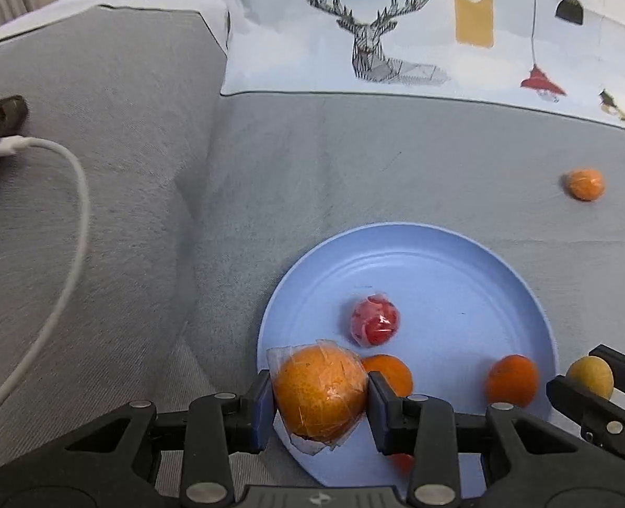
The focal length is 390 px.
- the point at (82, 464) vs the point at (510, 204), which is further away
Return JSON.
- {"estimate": "point at (510, 204)"}
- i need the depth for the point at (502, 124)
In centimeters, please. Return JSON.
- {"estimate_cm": 39.8}
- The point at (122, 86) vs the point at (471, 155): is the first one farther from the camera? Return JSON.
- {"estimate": false}
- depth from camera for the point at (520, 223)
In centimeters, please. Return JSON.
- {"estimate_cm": 31.5}
